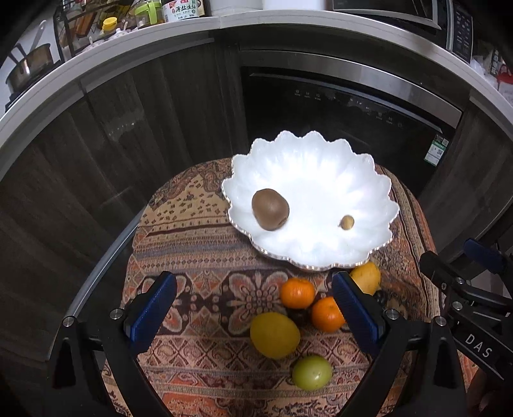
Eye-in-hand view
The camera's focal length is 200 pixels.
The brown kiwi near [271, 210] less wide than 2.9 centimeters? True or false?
False.

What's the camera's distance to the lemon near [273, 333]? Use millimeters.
189 millimeters.

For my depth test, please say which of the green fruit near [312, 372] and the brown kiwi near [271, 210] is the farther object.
The brown kiwi.

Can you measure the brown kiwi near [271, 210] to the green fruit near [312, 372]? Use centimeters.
22.5 centimeters.

